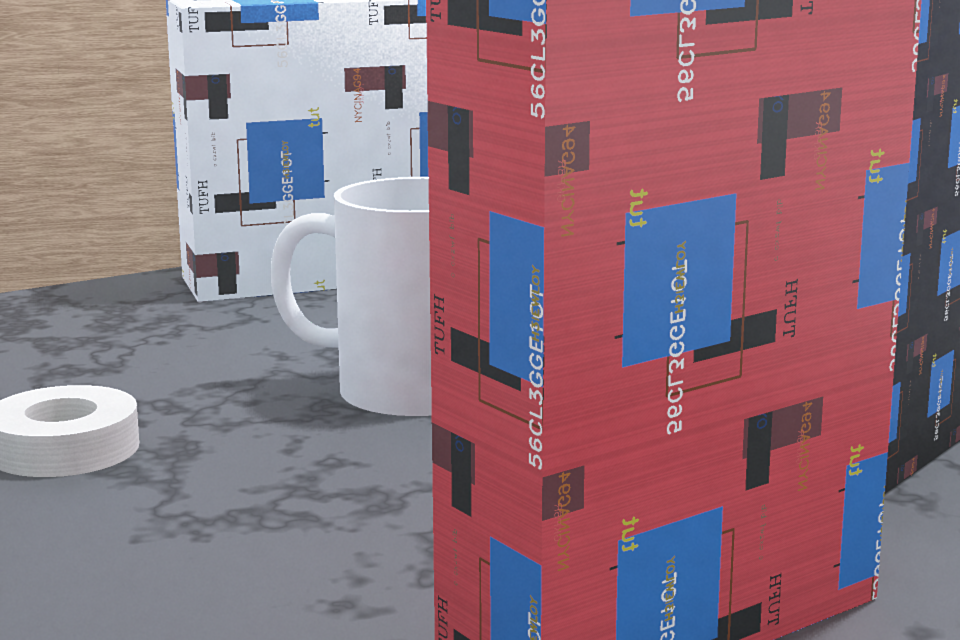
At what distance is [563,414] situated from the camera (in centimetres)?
46.4

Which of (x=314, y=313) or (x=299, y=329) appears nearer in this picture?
(x=299, y=329)

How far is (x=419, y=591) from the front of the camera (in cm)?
58.4

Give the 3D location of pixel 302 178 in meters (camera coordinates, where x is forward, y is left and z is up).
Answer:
(0.951, 0.106, 0.085)

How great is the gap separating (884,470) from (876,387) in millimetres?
33

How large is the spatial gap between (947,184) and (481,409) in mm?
275

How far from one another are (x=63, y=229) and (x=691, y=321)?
3285 millimetres

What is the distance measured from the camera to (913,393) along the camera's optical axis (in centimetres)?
67.2

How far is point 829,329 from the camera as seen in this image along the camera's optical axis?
1.724 ft

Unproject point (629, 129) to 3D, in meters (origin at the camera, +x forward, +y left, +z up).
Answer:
(0.453, -0.043, 0.054)

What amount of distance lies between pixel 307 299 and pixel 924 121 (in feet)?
1.427

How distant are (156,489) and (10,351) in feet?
0.738

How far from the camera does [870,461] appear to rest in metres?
0.555

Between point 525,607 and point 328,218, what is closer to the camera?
point 525,607

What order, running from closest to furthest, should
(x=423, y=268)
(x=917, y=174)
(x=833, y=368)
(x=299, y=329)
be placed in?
(x=833, y=368) < (x=917, y=174) < (x=423, y=268) < (x=299, y=329)

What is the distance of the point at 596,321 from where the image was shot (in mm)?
463

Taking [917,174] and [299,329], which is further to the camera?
[299,329]

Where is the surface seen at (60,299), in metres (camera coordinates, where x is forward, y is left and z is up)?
(0.959, 0.253, 0.012)

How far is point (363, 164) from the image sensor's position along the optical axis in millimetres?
961

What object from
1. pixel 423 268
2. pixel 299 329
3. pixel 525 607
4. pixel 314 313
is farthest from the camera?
pixel 314 313

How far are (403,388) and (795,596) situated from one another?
26.4cm

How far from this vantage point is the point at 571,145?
44.2 cm

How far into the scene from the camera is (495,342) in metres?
0.472
